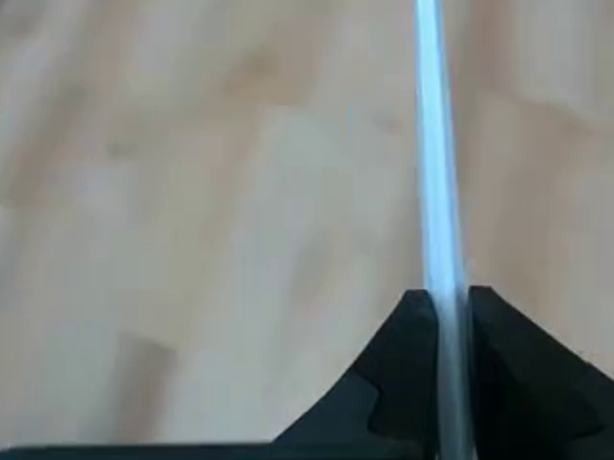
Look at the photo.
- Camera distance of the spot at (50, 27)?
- Approximately 17.5 inches
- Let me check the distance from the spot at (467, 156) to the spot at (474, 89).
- Approximately 1.8 inches
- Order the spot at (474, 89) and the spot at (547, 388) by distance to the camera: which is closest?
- The spot at (547, 388)
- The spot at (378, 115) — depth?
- Approximately 14.2 inches
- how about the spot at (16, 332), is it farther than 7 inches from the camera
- Yes
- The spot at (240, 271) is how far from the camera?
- Approximately 13.6 inches
